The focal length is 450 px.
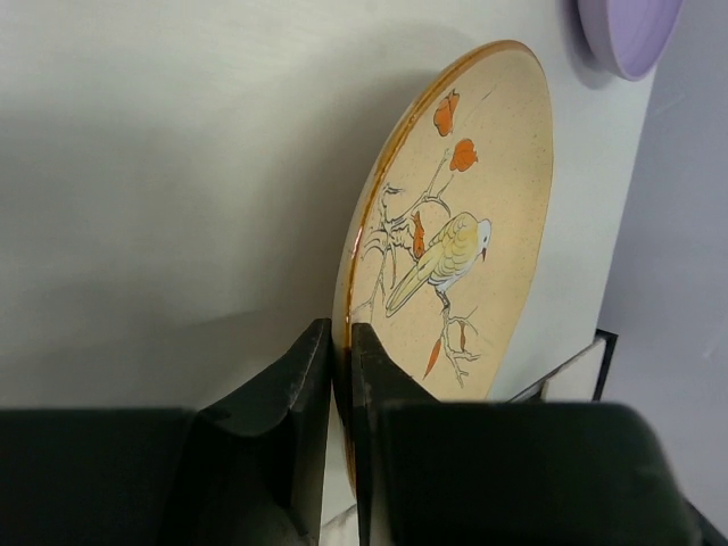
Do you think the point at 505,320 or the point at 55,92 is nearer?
the point at 55,92

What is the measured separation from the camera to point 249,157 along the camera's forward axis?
0.481 ft

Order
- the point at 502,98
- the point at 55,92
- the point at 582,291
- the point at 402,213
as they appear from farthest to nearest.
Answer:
the point at 582,291
the point at 502,98
the point at 402,213
the point at 55,92

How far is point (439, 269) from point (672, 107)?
470mm

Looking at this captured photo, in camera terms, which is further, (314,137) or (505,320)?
(505,320)

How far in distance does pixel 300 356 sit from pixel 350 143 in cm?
10.0

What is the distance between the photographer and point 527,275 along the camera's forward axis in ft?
0.907

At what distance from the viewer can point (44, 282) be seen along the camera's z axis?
0.114m

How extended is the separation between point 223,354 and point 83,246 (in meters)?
0.059

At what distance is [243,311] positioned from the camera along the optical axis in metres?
0.160

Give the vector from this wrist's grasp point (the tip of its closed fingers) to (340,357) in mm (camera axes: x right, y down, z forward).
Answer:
(0, 5, -23)

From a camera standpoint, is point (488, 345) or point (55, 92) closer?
point (55, 92)

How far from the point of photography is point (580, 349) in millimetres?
486

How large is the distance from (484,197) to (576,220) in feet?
0.655

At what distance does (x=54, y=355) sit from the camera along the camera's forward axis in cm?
11.9

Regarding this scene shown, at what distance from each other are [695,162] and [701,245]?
0.093 m

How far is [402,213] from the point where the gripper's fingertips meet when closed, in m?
0.048

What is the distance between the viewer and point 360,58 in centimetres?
17.0

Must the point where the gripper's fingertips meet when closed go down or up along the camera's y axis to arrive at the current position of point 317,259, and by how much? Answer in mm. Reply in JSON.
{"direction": "up", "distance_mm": 25}

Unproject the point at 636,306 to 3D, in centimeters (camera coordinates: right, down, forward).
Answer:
(34.2, 3.3, 54.3)

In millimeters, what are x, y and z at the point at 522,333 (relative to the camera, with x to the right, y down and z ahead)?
(130, 43, 352)

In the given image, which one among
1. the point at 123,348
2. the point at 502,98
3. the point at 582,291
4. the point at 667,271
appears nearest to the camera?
the point at 123,348

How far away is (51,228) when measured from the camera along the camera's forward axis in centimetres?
11.2

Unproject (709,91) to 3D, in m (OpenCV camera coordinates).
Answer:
(0.377, -0.203, 0.473)

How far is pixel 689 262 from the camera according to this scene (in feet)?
1.645

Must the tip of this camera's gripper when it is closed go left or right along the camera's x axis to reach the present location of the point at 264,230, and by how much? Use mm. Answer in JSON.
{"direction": "left", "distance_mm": 28}

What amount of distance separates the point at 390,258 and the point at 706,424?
0.548 metres
